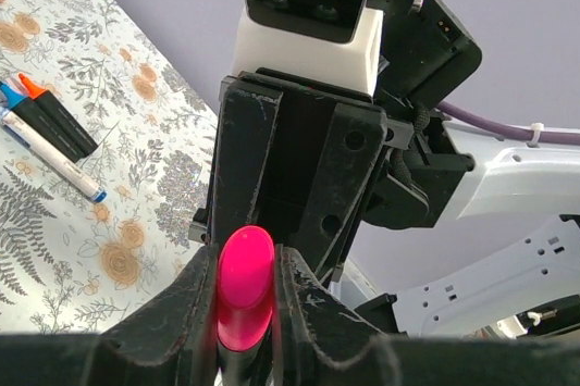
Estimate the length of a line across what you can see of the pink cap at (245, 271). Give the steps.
Actual size ≈ 3.4 cm
Edges: (244, 350), (246, 227)
Apparent size = √((246 - 244)² + (350 - 227)²) = 123 px
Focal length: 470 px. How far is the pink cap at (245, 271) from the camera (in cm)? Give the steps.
Depth = focal length · actual size / apparent size = 470 · 3.4 / 123 = 13.0 cm
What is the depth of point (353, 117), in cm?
17.0
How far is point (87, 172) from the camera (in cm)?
46.9
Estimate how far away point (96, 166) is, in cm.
48.4
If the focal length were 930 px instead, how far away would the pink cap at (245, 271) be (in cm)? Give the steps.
Depth = focal length · actual size / apparent size = 930 · 3.4 / 123 = 25.7 cm
